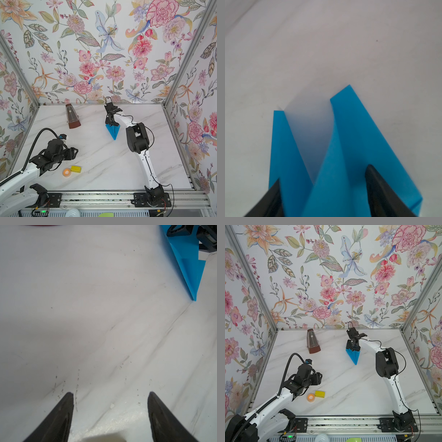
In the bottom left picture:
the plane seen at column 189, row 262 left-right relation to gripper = Right.
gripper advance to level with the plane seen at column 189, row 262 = 10.0 inches.
